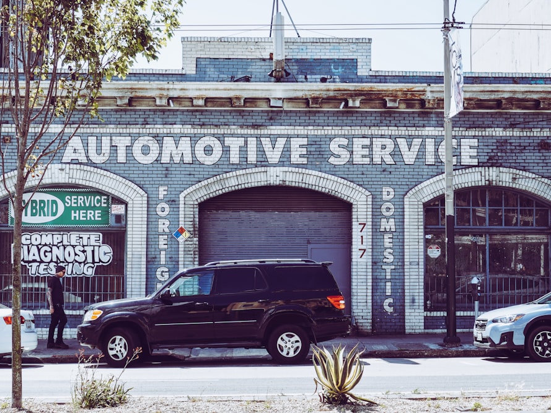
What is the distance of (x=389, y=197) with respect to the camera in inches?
676

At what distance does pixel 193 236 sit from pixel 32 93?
7.56 m

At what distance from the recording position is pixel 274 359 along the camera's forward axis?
41.9ft

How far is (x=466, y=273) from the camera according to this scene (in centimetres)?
1740

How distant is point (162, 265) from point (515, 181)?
8741 millimetres

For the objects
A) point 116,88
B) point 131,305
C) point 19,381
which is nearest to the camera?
point 19,381

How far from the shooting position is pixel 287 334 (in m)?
12.7

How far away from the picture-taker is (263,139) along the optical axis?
17.1 m

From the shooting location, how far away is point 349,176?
17.2 m

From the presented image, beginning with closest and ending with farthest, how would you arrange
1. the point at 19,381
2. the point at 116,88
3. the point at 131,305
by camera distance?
1. the point at 19,381
2. the point at 131,305
3. the point at 116,88

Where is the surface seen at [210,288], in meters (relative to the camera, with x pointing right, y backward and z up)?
(-1.18, -12.90, -1.49)

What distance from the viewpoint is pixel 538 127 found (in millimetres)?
17382

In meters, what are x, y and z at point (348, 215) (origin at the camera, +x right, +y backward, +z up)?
(1.81, -17.56, -0.23)

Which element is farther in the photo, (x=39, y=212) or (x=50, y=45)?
(x=39, y=212)

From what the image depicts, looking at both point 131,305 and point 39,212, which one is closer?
point 131,305

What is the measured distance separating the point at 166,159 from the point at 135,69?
2322 millimetres

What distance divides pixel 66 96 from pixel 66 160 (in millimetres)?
8750

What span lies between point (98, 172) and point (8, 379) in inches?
268

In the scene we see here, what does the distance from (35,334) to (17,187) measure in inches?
256

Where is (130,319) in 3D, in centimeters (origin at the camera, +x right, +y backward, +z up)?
(-256, -1253, -201)

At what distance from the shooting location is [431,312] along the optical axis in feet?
56.3

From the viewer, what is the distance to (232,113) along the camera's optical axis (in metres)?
17.1

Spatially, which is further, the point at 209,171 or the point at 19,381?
the point at 209,171
